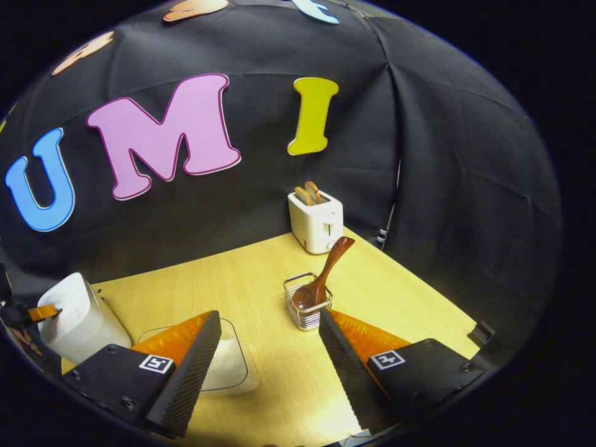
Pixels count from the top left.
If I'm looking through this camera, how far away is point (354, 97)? 551 mm
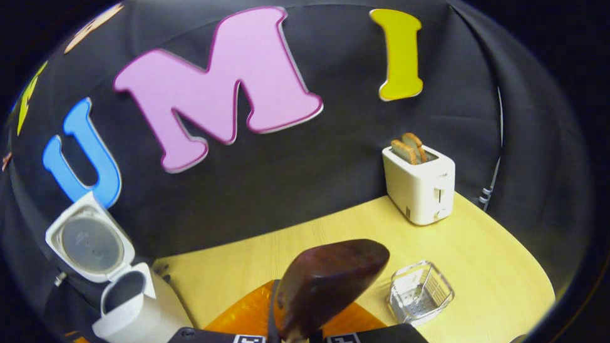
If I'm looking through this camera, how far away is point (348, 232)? 503 mm
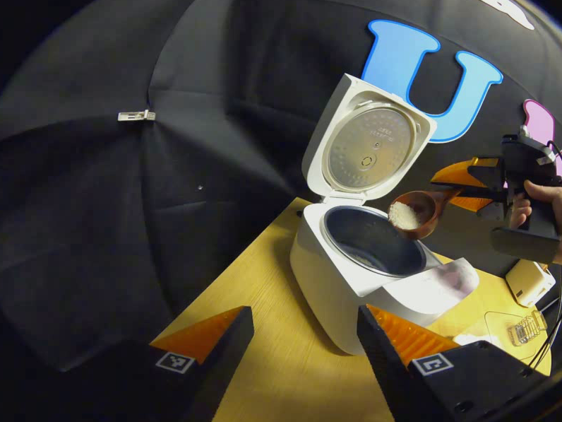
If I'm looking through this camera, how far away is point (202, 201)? 682 mm
